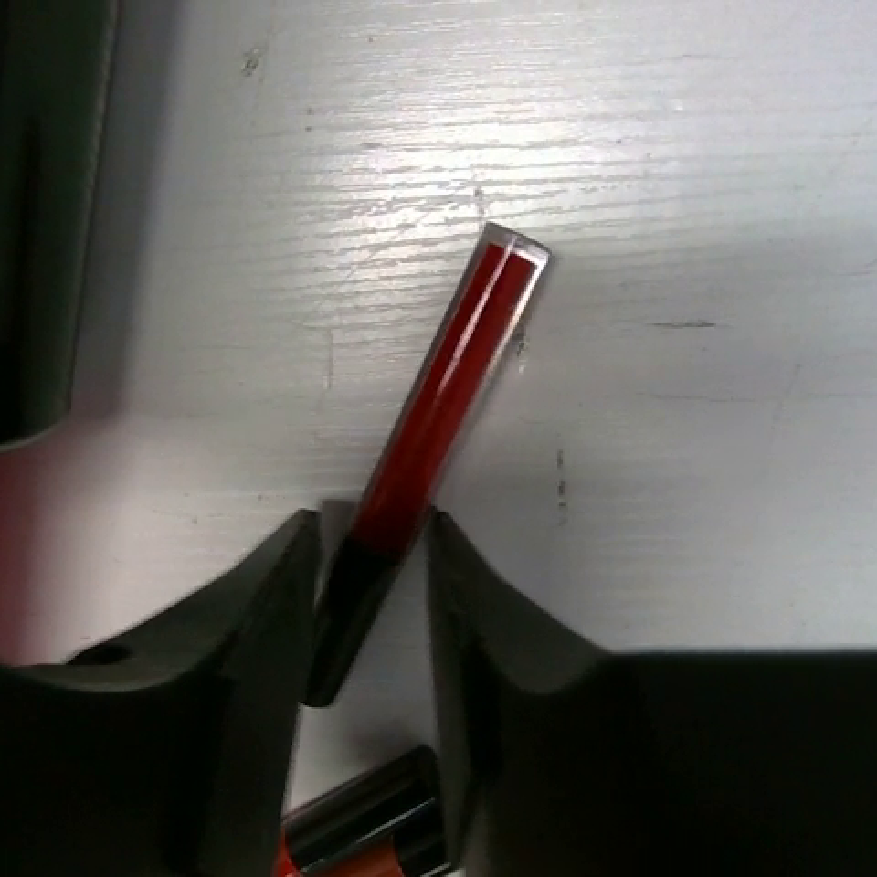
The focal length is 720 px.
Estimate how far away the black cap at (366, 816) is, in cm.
15.5
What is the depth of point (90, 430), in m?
0.156
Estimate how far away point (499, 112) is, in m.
0.131
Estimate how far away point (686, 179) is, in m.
0.130
